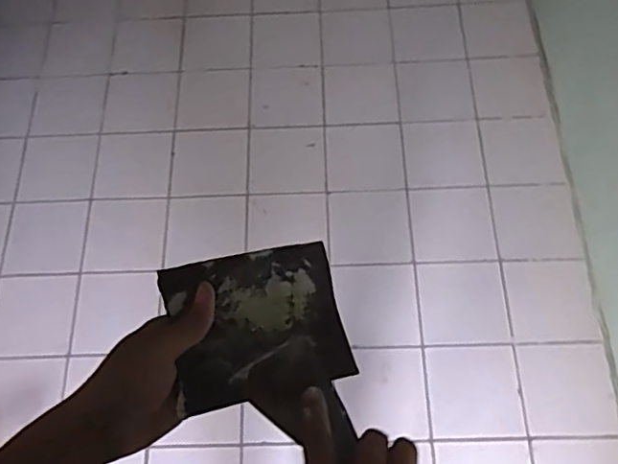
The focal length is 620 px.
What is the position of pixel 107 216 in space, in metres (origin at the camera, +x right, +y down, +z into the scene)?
(-0.550, -0.043, 1.682)

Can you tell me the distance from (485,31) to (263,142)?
77.1 cm

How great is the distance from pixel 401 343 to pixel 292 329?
104.8 cm

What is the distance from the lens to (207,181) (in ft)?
5.621

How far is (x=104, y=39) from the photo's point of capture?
6.483ft

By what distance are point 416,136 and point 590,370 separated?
750 mm

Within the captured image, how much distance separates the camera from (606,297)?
4.846 feet

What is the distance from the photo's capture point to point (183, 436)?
4.601 ft

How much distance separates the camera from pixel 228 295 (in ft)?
1.575

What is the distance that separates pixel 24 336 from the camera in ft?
5.088

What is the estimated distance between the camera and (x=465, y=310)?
1.532m

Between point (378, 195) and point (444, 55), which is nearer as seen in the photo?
point (378, 195)

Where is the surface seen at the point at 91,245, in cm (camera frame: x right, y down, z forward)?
(-57.9, 3.7, 163.8)

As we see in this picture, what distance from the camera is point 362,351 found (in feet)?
4.898

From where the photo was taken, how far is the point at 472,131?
1.751 metres

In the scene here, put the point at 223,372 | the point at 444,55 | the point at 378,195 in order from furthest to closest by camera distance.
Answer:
the point at 444,55 > the point at 378,195 > the point at 223,372

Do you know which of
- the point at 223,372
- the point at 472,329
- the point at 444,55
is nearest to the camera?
the point at 223,372

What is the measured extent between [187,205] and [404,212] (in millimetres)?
587

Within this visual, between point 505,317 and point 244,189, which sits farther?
point 244,189

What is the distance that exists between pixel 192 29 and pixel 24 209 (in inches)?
30.06

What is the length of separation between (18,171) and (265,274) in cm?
150.3

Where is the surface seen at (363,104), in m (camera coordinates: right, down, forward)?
(0.158, -0.368, 1.800)

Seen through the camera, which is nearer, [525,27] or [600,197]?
[600,197]
